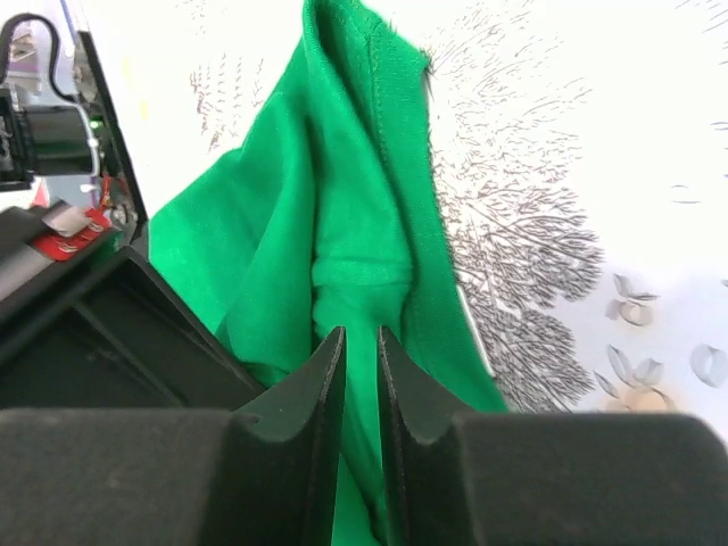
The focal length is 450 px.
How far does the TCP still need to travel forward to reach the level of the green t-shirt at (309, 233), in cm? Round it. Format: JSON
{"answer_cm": 5}
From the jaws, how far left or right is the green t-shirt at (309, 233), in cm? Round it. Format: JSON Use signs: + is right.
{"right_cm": -2}
